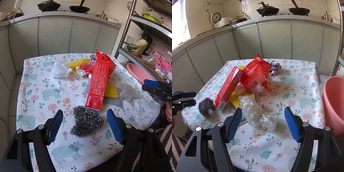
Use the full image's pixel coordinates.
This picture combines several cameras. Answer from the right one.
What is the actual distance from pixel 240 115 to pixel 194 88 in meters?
0.74

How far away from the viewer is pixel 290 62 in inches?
13.76

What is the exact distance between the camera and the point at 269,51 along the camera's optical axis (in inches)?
39.52

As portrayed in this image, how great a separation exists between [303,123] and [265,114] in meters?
0.10

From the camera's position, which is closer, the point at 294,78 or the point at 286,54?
the point at 294,78

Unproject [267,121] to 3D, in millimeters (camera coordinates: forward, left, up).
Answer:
(147, -17, -68)

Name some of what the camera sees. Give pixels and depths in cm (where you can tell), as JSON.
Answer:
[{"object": "white rice cooker", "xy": [219, 19]}, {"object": "torn red packet", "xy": [258, 73], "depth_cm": 21.8}, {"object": "crushed foil wrapper", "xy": [275, 68], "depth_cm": 29.3}, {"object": "pink plastic bucket", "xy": [342, 103]}]

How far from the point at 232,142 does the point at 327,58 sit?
1214 millimetres

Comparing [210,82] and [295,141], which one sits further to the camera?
[210,82]

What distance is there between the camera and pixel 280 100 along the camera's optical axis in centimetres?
22.2

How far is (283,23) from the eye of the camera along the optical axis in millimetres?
687

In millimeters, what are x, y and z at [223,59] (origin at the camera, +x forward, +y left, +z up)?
(912, 432, 325)

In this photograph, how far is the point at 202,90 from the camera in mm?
334

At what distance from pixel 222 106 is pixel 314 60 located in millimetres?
1111

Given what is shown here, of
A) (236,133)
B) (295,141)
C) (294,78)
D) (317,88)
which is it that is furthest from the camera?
(294,78)

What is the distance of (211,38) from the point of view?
2.202 feet

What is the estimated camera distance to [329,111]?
0.14 meters

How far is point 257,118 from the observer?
6.21 inches
